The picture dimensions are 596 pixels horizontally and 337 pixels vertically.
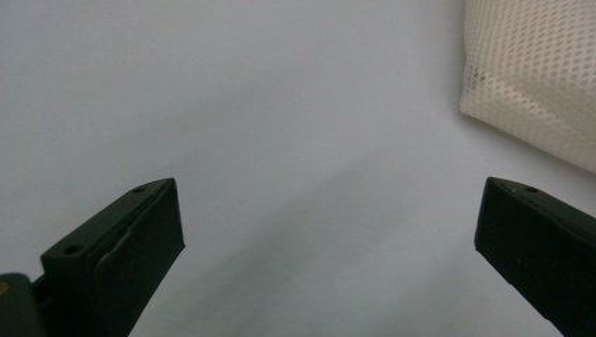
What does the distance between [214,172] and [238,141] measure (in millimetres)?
23

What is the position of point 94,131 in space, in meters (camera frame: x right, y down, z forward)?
(-0.111, -0.020, 0.165)

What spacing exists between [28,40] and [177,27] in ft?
0.29

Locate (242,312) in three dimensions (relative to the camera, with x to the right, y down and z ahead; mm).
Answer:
(-25, 64, 134)

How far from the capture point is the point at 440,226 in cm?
16.3

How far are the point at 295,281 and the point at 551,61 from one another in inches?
6.80

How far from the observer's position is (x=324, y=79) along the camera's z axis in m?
0.20

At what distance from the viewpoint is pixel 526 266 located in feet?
0.24

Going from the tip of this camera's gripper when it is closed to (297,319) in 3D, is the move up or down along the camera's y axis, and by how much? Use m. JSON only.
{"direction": "down", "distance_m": 0.060}

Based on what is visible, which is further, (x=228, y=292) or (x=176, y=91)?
(x=176, y=91)

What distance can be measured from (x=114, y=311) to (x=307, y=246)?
9.9cm

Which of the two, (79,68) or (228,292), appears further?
(79,68)

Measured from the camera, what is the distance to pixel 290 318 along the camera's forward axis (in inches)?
5.33

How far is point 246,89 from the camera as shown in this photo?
189 millimetres

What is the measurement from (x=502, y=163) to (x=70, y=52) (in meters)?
0.28

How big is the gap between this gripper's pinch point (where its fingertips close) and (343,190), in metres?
0.06

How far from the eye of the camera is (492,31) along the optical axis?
0.18 meters

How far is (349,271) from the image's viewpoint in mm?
147

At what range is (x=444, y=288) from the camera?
149 millimetres

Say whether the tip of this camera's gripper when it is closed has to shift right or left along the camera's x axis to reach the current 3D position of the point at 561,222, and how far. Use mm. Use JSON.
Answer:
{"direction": "right", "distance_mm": 48}

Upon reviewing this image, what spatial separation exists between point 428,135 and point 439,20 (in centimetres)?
11.5

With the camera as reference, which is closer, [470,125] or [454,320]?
[454,320]

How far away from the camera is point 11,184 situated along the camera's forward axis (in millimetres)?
148

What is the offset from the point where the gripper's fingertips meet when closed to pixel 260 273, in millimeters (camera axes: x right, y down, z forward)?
(-27, 41, 29)

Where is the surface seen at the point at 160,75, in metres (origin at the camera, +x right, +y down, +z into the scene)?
(-0.084, -0.058, 0.186)
